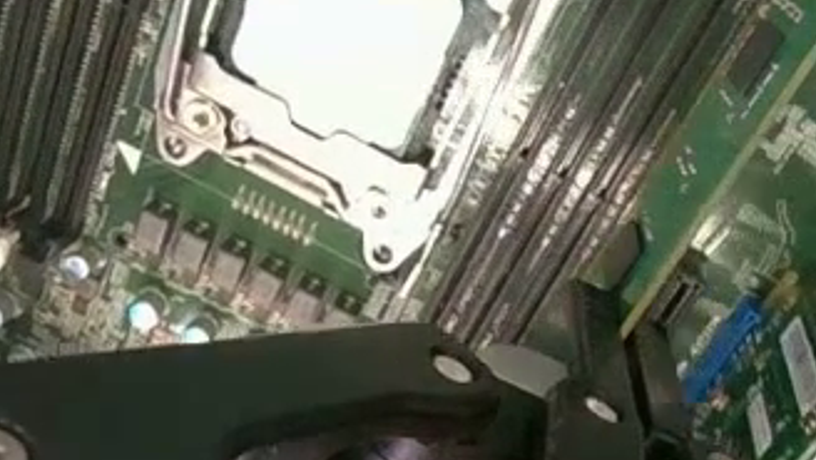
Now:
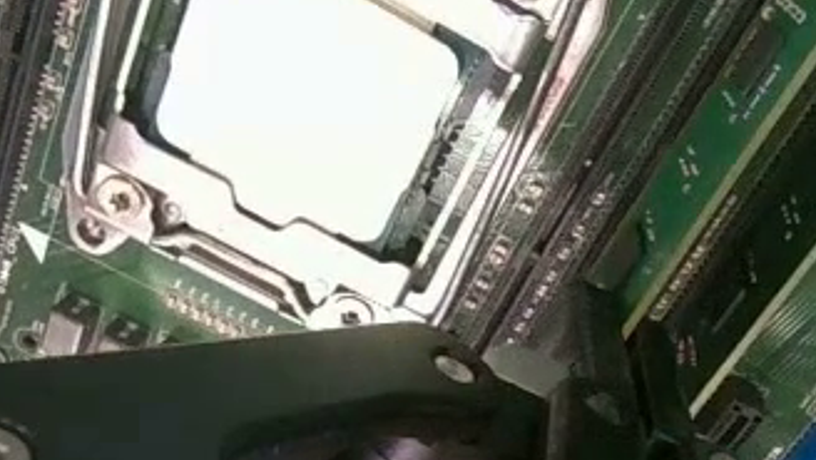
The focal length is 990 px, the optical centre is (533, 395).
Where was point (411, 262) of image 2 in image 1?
[426, 164]
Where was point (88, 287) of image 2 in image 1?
[170, 193]
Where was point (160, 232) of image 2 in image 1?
[230, 144]
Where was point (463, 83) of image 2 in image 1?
[466, 22]
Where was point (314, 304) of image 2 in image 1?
[350, 202]
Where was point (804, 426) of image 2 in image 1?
[737, 298]
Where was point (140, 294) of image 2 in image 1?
[210, 199]
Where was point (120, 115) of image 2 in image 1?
[203, 51]
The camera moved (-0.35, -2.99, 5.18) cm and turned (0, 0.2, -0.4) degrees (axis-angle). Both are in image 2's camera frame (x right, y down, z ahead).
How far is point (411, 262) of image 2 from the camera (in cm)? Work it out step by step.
In image 1: (426, 164)
Lens distortion: small
Without the rotation = (426, 164) rotated by (0, -0.2, 0.4) degrees = (424, 163)
Parallax in y = 163 - 262 = -99 px
Pixels from centre = 163 - 395 = -232 px
Depth = (focal length · move down - pixels from centre · move ahead) / parallax = (990 · (-2.99) - (-232) · 5.18) / (-99) = (-2960.1 - (-1201.76)) / (-99) = -1758.34 / (-99) = 17.8 cm
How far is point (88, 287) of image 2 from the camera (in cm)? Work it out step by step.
In image 1: (170, 193)
Lens distortion: small
Without the rotation = (170, 193) rotated by (0, -0.2, 0.4) degrees = (167, 190)
Parallax in y = 190 - 287 = -97 px
Pixels from centre = 190 - 395 = -205 px
Depth = (focal length · move down - pixels from centre · move ahead) / parallax = (990 · (-2.99) - (-205) · 5.18) / (-97) = (-2960.1 - (-1061.9)) / (-97) = -1898.2 / (-97) = 19.6 cm
